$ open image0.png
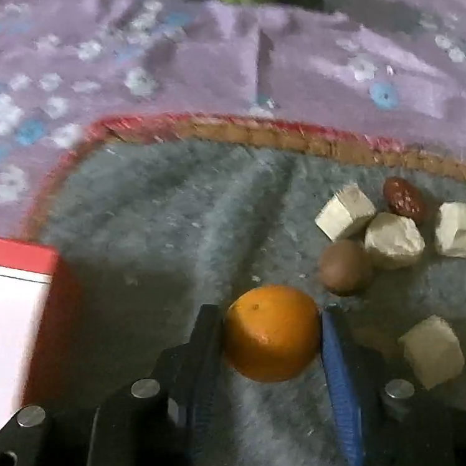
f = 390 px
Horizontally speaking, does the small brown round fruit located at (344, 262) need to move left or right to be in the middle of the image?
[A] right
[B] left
B
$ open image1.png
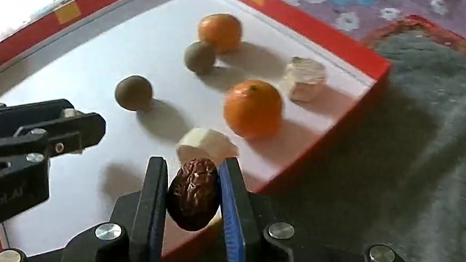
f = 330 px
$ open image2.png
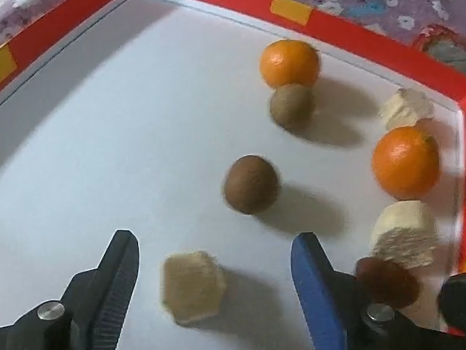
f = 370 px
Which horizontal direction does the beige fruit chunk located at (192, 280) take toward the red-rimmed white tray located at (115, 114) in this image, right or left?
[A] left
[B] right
A
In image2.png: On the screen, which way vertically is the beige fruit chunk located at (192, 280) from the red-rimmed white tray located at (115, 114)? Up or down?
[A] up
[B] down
B
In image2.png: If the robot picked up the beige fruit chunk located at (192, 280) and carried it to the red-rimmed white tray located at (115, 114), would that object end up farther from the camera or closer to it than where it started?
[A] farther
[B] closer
A
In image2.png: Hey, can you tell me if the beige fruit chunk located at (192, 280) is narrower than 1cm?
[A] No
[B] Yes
A
